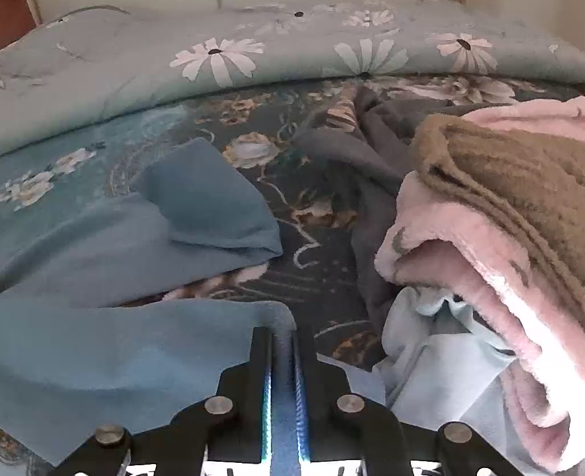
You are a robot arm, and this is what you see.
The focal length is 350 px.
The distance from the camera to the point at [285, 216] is 0.313 m.
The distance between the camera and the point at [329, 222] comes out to 0.299 m.
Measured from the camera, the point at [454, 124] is 0.180 m away.
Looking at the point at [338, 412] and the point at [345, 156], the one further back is the point at [345, 156].
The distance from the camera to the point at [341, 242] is 0.281 m.
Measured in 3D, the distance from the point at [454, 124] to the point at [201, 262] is 0.213 m.
